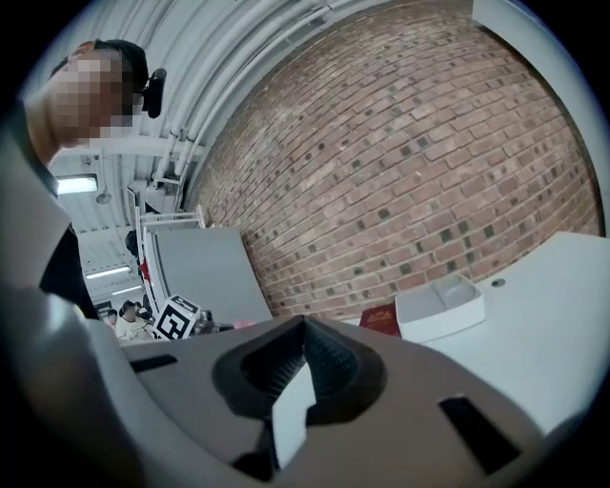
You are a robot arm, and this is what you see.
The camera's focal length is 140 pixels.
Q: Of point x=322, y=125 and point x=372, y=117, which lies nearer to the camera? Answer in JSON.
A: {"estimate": "point x=372, y=117"}
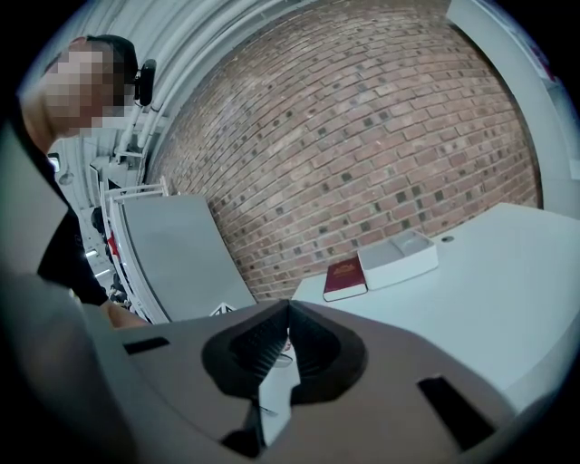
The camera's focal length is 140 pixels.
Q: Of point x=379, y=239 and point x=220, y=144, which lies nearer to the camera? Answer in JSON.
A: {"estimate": "point x=379, y=239"}
